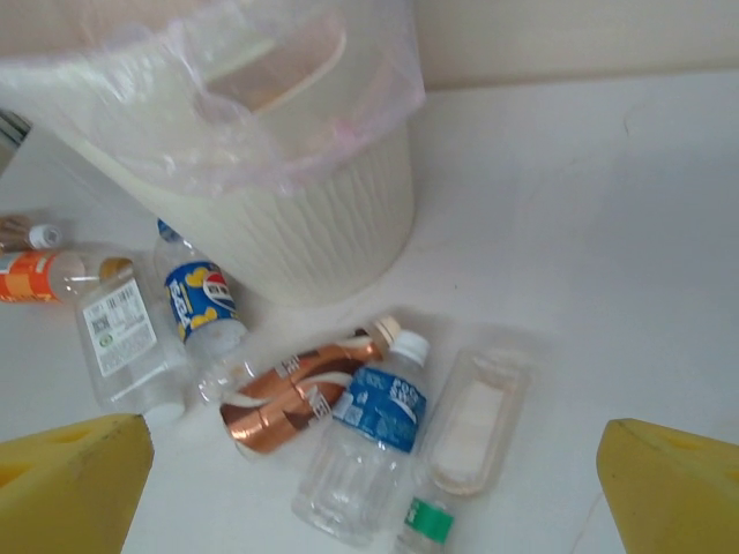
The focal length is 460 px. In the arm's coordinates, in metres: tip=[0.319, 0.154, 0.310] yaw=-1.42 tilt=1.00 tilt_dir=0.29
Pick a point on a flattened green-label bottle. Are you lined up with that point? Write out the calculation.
Flattened green-label bottle: pixel (428, 522)
Spot straight below the gripper: (452, 509)
Error right in the image ≈ -0.015 m
Error up in the image ≈ -0.010 m
Image right, in the arm's axes = (cos(yaw), sin(yaw)) = (cos(-1.42), sin(-1.42)) = (0.150, -0.989)
Image up, in the arm's axes = (-sin(yaw), cos(yaw)) = (0.989, 0.150)
Move = error right × image right + error up × image up = -0.015 × (0.150, -0.989) + (-0.010) × (0.989, 0.150) = (-0.012, 0.013) m
New position = tip + move = (0.319, 0.154) + (-0.012, 0.013) = (0.307, 0.167) m
Distance to move = √((-0.012)² + 0.013²) = 0.018 m
Lined up (within 0.02 m)? 0.018 < 0.02, so yes
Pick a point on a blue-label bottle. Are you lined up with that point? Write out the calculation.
Blue-label bottle: pixel (375, 427)
Spot straight below the gripper: (452, 509)
Error right in the image ≈ -0.048 m
Error up in the image ≈ 0.050 m
Image right, in the arm's axes = (cos(yaw), sin(yaw)) = (cos(-1.42), sin(-1.42)) = (0.150, -0.989)
Image up, in the arm's axes = (-sin(yaw), cos(yaw)) = (0.989, 0.150)
Move = error right × image right + error up × image up = -0.048 × (0.150, -0.989) + 0.050 × (0.989, 0.150) = (0.042, 0.055) m
New position = tip + move = (0.319, 0.154) + (0.042, 0.055) = (0.361, 0.209) m
Distance to move = √(0.042² + 0.055²) = 0.069 m
Lined up (within 0.02 m)? 0.069 ≥ 0.02, so no
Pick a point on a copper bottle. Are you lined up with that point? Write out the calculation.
Copper bottle: pixel (295, 392)
Spot straight below the gripper: (452, 509)
Error right in the image ≈ -0.113 m
Error up in the image ≈ 0.080 m
Image right, in the arm's axes = (cos(yaw), sin(yaw)) = (cos(-1.42), sin(-1.42)) = (0.150, -0.989)
Image up, in the arm's axes = (-sin(yaw), cos(yaw)) = (0.989, 0.150)
Move = error right × image right + error up × image up = -0.113 × (0.150, -0.989) + 0.080 × (0.989, 0.150) = (0.062, 0.124) m
New position = tip + move = (0.319, 0.154) + (0.062, 0.124) = (0.381, 0.278) m
Distance to move = √(0.062² + 0.124²) = 0.139 m
Lined up (within 0.02 m)? 0.139 ≥ 0.02, so no
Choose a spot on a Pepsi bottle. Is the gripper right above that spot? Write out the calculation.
Pepsi bottle: pixel (199, 302)
Spot straight below the gripper: (452, 509)
Error right in the image ≈ -0.212 m
Error up in the image ≈ 0.167 m
Image right, in the arm's axes = (cos(yaw), sin(yaw)) = (cos(-1.42), sin(-1.42)) = (0.150, -0.989)
Image up, in the arm's axes = (-sin(yaw), cos(yaw)) = (0.989, 0.150)
Move = error right × image right + error up × image up = -0.212 × (0.150, -0.989) + 0.167 × (0.989, 0.150) = (0.133, 0.235) m
New position = tip + move = (0.319, 0.154) + (0.133, 0.235) = (0.452, 0.389) m
Distance to move = √(0.133² + 0.235²) = 0.270 m
Lined up (within 0.02 m)? 0.270 ≥ 0.02, so no
